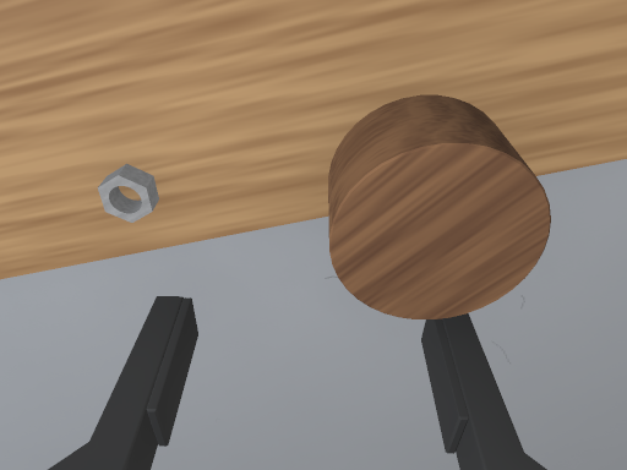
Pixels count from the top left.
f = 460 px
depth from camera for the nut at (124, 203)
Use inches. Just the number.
5.0
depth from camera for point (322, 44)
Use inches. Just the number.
4.2
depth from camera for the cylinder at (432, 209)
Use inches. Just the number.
3.9
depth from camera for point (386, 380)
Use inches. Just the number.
7.1
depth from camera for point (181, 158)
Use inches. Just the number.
4.9
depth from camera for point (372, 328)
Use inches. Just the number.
6.4
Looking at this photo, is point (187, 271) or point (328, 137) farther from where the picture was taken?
point (187, 271)
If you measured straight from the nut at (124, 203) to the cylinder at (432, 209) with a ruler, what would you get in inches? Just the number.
3.3
